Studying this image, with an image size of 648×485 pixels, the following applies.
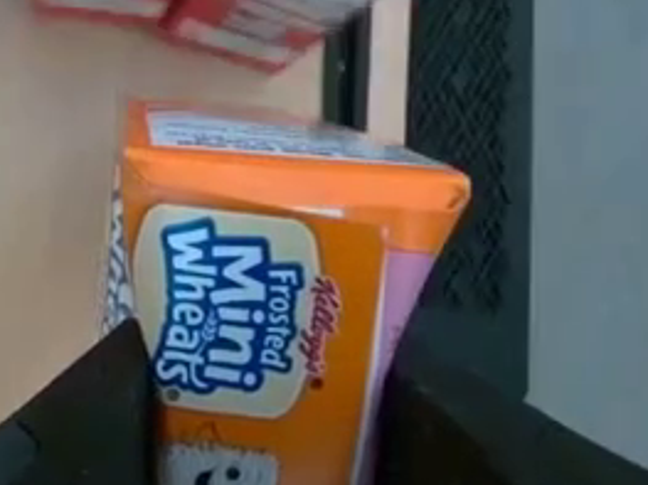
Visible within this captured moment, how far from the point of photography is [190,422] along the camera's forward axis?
0.089 meters

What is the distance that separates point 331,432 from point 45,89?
191 millimetres

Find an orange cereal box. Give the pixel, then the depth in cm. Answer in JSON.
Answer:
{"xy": [262, 363], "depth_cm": 8.9}

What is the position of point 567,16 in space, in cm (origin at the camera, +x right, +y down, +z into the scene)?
(42.7, -40.9, 153.0)

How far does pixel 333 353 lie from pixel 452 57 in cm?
63.5

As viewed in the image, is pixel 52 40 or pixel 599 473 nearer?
pixel 599 473

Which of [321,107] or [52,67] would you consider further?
[321,107]

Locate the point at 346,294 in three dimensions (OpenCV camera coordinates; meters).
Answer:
(0.002, 0.006, 0.089)

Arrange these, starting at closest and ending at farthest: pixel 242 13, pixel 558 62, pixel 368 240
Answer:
pixel 368 240, pixel 242 13, pixel 558 62

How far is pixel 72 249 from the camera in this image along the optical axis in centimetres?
24.2

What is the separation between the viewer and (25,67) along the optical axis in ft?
0.797

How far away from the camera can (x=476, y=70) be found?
70.2 cm

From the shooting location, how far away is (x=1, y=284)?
22.9 centimetres

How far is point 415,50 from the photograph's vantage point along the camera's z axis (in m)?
0.680

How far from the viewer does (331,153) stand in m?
0.093

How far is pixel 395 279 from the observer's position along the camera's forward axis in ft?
0.296

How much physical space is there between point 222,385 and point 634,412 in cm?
154.4

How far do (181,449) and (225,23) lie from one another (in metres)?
0.172
